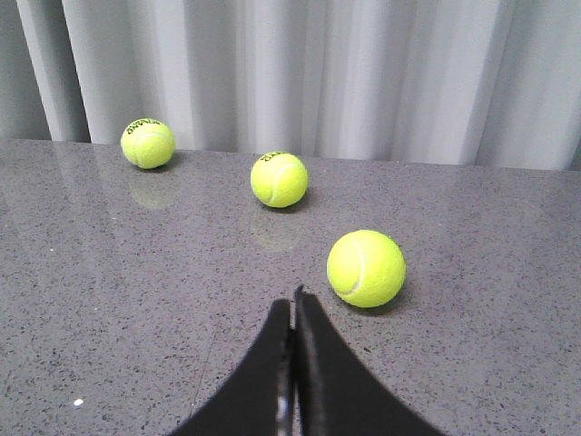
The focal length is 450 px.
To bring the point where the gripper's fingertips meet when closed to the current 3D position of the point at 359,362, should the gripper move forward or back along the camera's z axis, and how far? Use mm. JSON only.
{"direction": "back", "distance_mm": 35}

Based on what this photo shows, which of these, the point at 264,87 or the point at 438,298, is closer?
the point at 438,298

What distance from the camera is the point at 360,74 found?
61.3cm

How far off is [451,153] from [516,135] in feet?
0.322

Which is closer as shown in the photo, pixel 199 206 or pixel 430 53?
pixel 199 206

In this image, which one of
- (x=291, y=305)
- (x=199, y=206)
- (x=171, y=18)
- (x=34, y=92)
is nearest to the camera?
(x=291, y=305)

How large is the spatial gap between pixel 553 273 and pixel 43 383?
45.9cm

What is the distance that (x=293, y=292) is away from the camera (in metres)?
0.411

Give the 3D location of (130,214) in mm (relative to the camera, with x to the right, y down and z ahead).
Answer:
(-181, 8, 516)

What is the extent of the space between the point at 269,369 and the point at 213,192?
1.635 feet

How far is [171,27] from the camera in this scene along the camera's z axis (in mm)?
593

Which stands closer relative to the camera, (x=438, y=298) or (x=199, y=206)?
(x=438, y=298)

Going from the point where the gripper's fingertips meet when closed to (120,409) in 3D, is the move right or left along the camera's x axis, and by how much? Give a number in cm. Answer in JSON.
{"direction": "left", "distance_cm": 11.7}

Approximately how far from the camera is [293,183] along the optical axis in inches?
20.12

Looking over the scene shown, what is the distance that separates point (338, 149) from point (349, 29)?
0.172 m

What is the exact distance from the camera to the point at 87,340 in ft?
1.174

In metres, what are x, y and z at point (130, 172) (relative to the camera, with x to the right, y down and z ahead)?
(-0.213, -0.048, 0.607)

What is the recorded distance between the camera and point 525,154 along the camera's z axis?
2.194 feet

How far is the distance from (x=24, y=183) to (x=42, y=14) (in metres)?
0.232

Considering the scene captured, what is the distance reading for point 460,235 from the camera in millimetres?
500

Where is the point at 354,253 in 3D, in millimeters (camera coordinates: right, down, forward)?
(56, 39, 373)

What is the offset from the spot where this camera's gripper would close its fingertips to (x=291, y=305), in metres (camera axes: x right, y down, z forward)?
(0.000, 0.047, 0.241)

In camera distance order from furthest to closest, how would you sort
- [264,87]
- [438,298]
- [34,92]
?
[34,92] > [264,87] > [438,298]

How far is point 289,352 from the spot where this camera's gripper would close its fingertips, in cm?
3.0

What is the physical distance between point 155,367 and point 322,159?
0.410m

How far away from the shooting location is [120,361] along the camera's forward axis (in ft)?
1.120

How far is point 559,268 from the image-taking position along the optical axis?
454 millimetres
